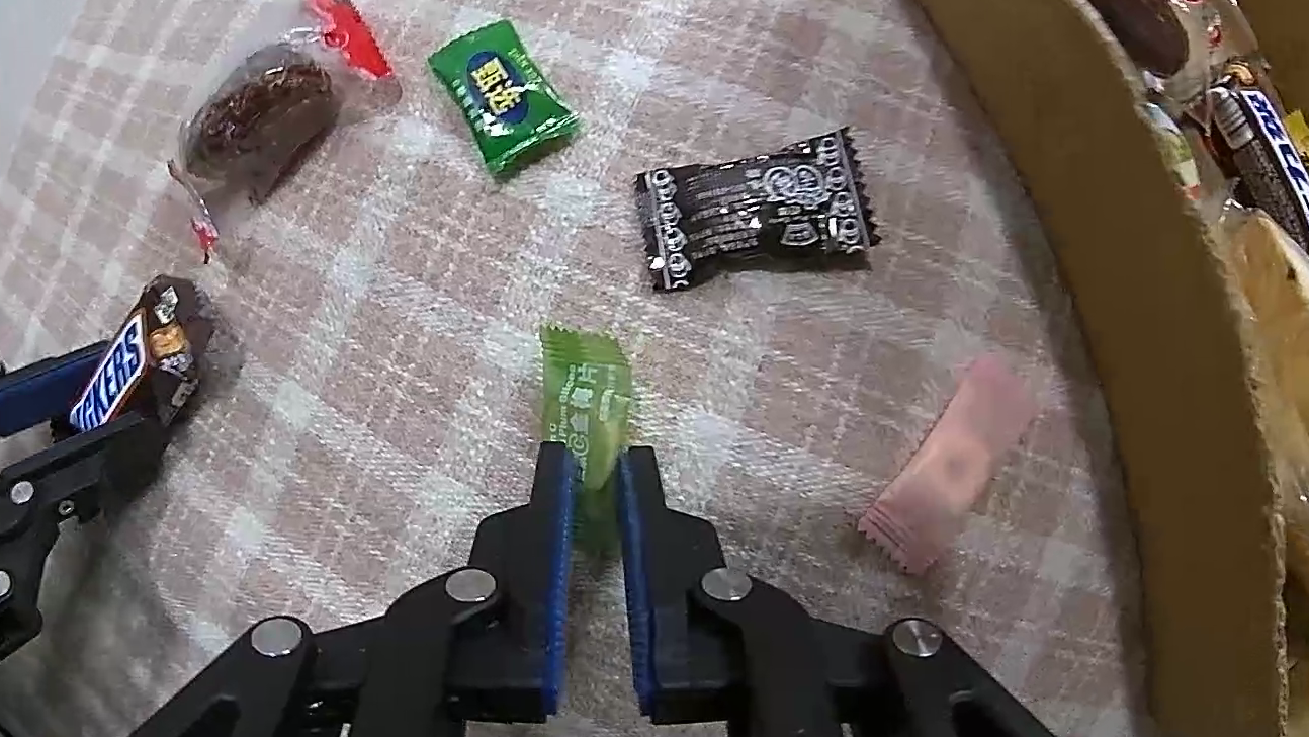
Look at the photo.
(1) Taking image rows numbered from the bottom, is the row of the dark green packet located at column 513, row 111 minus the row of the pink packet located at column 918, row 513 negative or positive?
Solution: Positive
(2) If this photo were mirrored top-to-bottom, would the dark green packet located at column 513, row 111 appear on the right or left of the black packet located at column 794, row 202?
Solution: Left
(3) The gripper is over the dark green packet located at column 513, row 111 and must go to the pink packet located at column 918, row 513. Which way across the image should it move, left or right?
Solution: Right
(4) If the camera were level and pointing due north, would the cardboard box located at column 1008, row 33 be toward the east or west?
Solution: East
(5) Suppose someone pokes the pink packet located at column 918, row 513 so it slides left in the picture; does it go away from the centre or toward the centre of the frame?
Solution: Toward the centre
